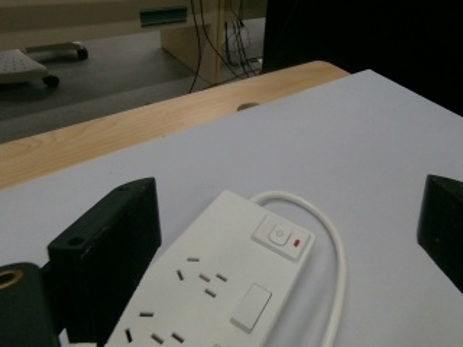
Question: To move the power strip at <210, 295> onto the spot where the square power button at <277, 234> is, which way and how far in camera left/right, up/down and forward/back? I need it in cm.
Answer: 4.4 cm right, 3.0 cm up, 3.8 cm forward.

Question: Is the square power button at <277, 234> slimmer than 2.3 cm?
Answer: No.

